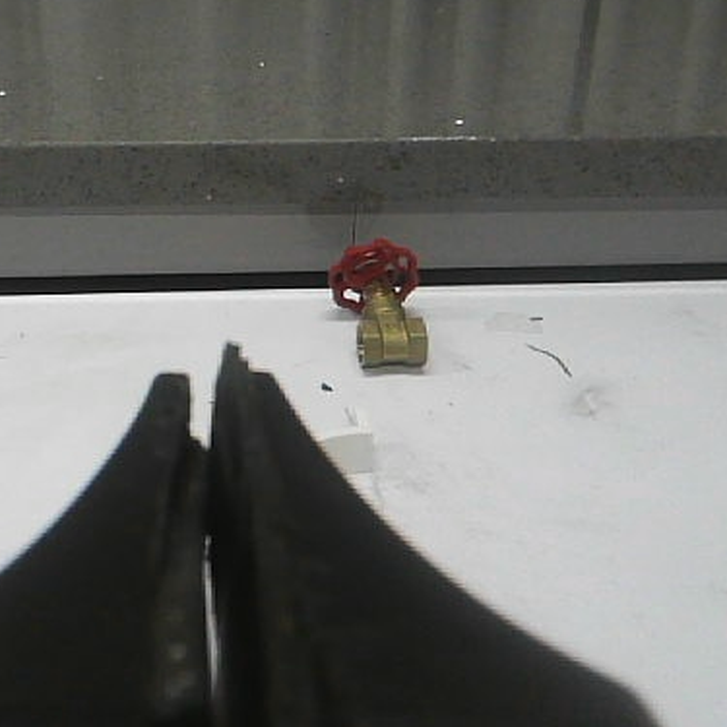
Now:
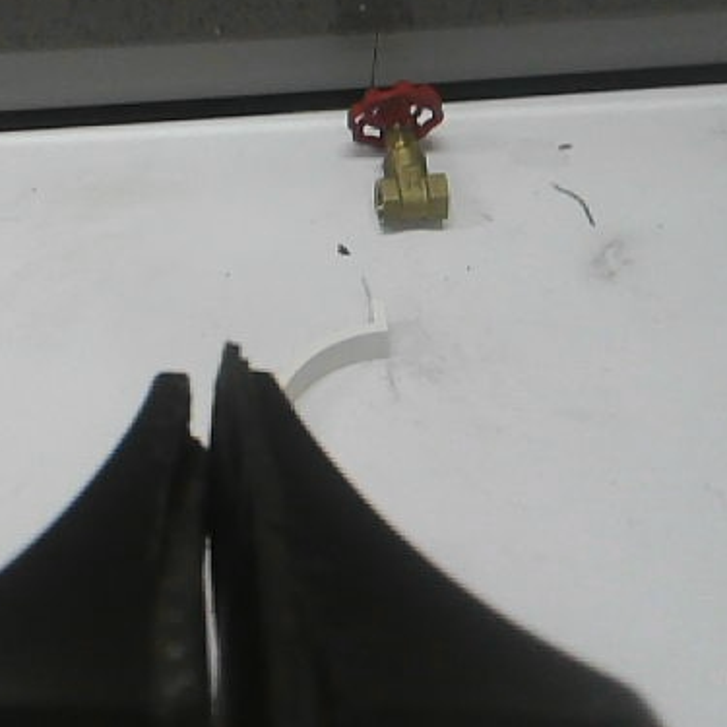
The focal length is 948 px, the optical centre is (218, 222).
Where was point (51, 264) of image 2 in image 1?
[33, 389]
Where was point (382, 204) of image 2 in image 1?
[363, 345]
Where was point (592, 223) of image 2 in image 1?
[568, 374]
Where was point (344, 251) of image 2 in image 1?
[327, 388]
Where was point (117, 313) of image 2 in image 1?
[96, 428]
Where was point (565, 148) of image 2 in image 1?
[536, 320]
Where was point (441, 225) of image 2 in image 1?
[421, 371]
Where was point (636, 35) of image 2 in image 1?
[592, 224]
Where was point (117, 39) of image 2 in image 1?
[116, 202]
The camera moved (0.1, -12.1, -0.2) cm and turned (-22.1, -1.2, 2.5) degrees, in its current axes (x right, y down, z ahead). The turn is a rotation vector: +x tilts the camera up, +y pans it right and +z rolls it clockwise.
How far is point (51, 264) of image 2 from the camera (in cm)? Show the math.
Match in image 1: (33, 389)
Lens distortion: small
Without the rotation = (33, 389) rotated by (22.1, 1.2, -2.5) degrees = (52, 26)
Parallax in y = 26 - 264 = -238 px
Pixels from centre = 26 - 222 = -196 px
Depth = (focal length * move down - pixels from centre * move ahead) / parallax = (948 * (-12.1) - (-196) * (-0.2)) / (-238) = (-11470.8 - 39.2) / (-238) = -11510 / (-238) = 48.4 cm
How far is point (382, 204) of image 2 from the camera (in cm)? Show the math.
Match in image 1: (363, 345)
Lens distortion: small
Without the rotation = (363, 345) rotated by (22.1, 1.2, -2.5) degrees = (385, -34)
Parallax in y = -34 - 204 = -238 px
Pixels from centre = -34 - 222 = -256 px
Depth = (focal length * move down - pixels from centre * move ahead) / parallax = (948 * (-12.1) - (-256) * (-0.2)) / (-238) = (-11470.8 - 51.2) / (-238) = -11522 / (-238) = 48.4 cm
